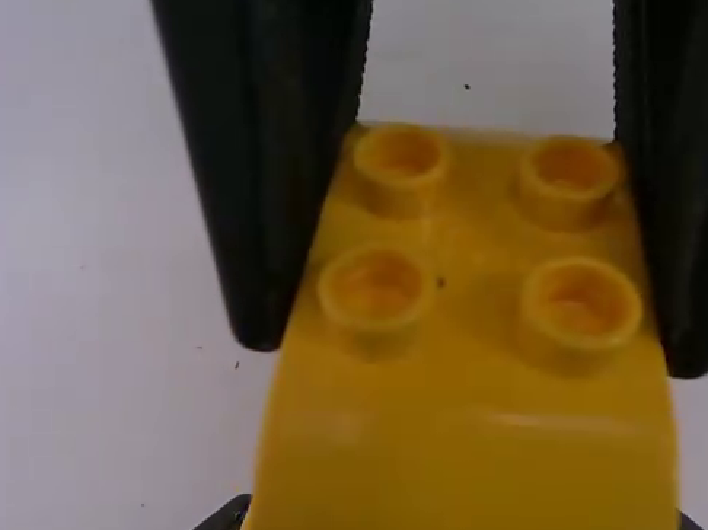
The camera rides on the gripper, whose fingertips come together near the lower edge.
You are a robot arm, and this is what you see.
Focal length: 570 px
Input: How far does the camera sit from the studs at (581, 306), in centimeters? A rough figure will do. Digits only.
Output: 5
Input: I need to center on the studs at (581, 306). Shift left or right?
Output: right
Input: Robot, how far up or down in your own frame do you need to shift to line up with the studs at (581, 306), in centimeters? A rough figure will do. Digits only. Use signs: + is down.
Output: -5
